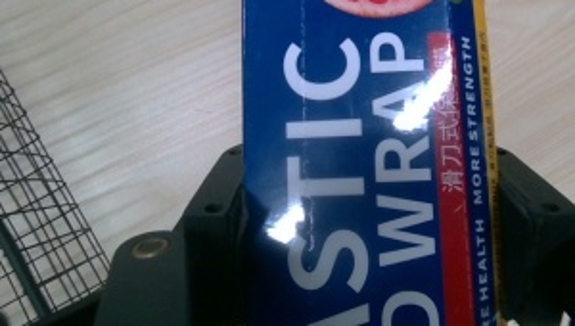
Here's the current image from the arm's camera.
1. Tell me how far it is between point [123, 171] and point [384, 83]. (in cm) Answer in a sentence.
The Euclidean distance from point [123, 171] to point [384, 83] measures 22.1 cm.
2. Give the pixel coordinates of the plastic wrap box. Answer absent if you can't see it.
[363, 154]
